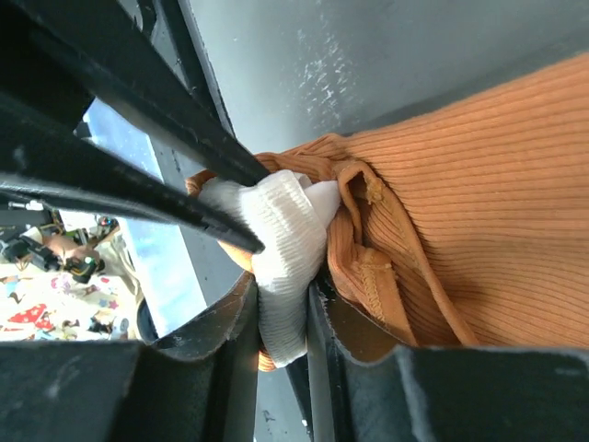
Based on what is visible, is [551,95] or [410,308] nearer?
[551,95]

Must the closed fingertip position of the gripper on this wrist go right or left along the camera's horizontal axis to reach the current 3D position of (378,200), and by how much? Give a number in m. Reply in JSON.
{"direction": "right", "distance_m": 0.027}

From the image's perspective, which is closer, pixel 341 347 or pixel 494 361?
pixel 494 361

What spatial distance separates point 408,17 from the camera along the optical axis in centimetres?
9.2

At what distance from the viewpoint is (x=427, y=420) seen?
34 mm

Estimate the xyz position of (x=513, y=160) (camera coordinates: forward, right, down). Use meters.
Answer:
(0.068, 0.042, -0.012)

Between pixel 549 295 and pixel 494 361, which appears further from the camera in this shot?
pixel 549 295

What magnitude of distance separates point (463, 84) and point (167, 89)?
7.1 centimetres

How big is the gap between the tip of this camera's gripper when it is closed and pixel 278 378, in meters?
0.130

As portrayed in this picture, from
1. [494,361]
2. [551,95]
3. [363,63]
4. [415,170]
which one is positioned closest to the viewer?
[494,361]

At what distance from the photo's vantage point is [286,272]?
0.108 m

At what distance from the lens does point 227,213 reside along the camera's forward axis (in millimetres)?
105

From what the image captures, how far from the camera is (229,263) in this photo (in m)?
0.251

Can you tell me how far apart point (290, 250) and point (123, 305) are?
3.585ft

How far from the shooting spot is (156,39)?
0.808ft

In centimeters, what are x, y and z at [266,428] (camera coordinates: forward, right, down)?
(30.0, -2.4, 17.2)

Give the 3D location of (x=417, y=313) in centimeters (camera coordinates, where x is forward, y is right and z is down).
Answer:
(9.7, 3.3, 2.4)

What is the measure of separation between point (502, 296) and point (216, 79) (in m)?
0.170

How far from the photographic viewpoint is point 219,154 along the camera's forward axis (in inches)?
3.76

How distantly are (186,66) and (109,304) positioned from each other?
0.996 m

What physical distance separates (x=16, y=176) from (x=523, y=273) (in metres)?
0.109

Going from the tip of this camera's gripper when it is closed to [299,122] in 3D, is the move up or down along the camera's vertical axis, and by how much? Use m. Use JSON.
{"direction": "up", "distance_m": 0.061}

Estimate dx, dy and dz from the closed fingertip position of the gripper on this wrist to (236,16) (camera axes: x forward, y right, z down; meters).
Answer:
(0.009, -0.022, -0.112)

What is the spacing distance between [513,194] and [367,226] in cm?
4.5

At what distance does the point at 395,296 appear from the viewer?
92 mm

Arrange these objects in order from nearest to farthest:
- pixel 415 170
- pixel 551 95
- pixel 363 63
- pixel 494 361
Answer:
pixel 494 361, pixel 551 95, pixel 415 170, pixel 363 63

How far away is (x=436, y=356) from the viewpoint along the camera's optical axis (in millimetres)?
34
